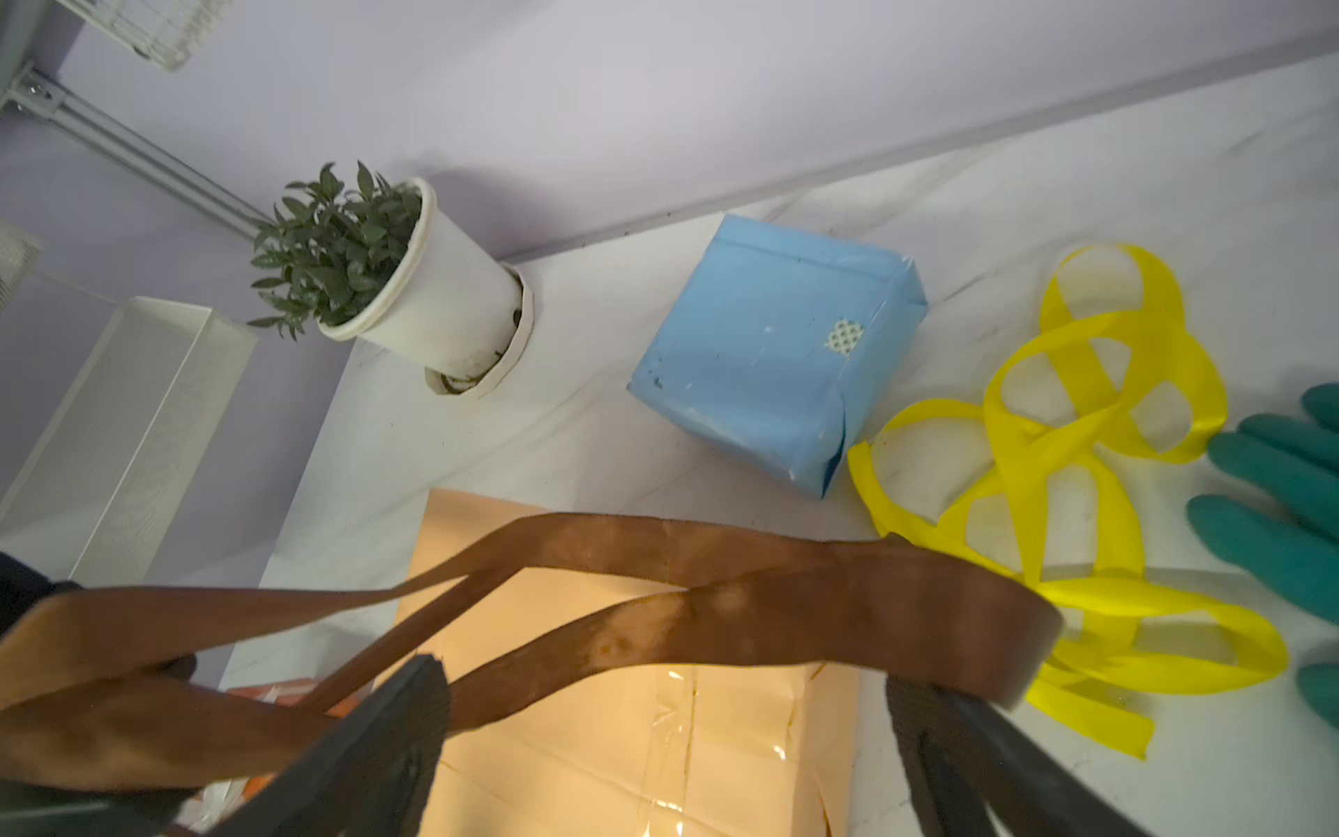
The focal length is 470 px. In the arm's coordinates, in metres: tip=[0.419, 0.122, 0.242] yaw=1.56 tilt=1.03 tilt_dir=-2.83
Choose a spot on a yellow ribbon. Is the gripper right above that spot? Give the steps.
Yellow ribbon: pixel (1034, 448)
Spot straight below the gripper: (784, 678)
Gap right in the picture ≈ 0.118 m
Gap up in the picture ≈ 0.102 m
Picture right, in the arm's axes = (cos(yaw), sin(yaw)) = (cos(1.56), sin(1.56)) = (0.011, 1.000)
Picture up, in the arm's axes = (-sin(yaw), cos(yaw)) = (-1.000, 0.011)
Move = gap right × picture right + gap up × picture up = 0.118 × (0.011, 1.000) + 0.102 × (-1.000, 0.011) = (-0.101, 0.119) m
Target = tip + move = (0.419, 0.122) + (-0.101, 0.119) = (0.318, 0.241) m
Length of the move = √((-0.101)² + 0.119²) = 0.156 m
Lined up (within 0.02 m)? 0.156 ≥ 0.02, so no
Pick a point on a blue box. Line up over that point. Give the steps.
Blue box: pixel (769, 361)
Spot straight below the gripper: (784, 678)
Gap right in the picture ≈ -0.004 m
Gap up in the picture ≈ 0.153 m
Picture right, in the arm's axes = (cos(yaw), sin(yaw)) = (cos(1.56), sin(1.56)) = (0.011, 1.000)
Picture up, in the arm's axes = (-sin(yaw), cos(yaw)) = (-1.000, 0.011)
Move = gap right × picture right + gap up × picture up = -0.004 × (0.011, 1.000) + 0.153 × (-1.000, 0.011) = (-0.153, -0.002) m
Target = tip + move = (0.419, 0.122) + (-0.153, -0.002) = (0.266, 0.120) m
Length of the move = √((-0.153)² + (-0.002)²) = 0.153 m
Lined up before moving (within 0.02 m)? 0.153 ≥ 0.02, so no
